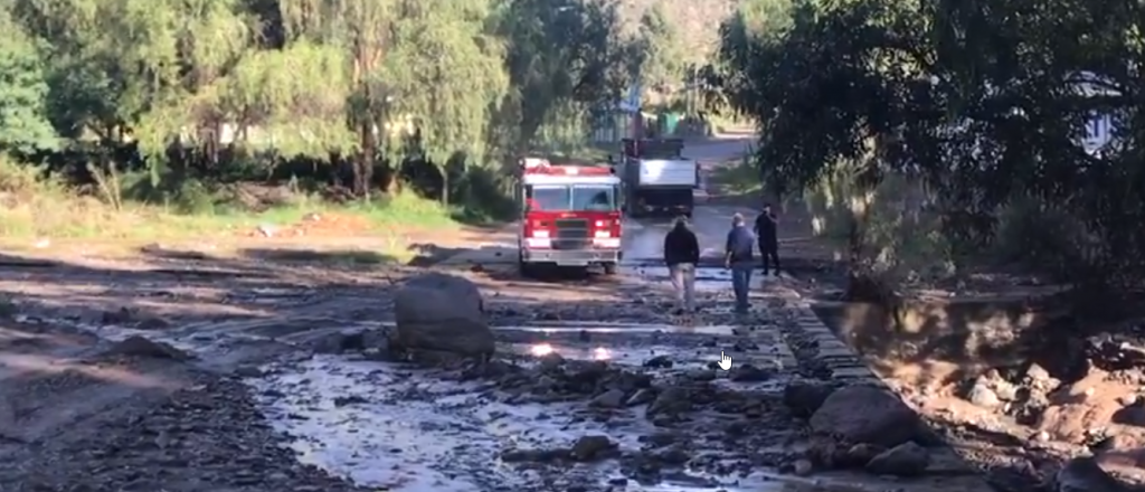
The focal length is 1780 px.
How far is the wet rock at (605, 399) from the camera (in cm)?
1873.4
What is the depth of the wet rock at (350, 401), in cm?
1884.4
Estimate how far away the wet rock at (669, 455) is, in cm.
1514.8
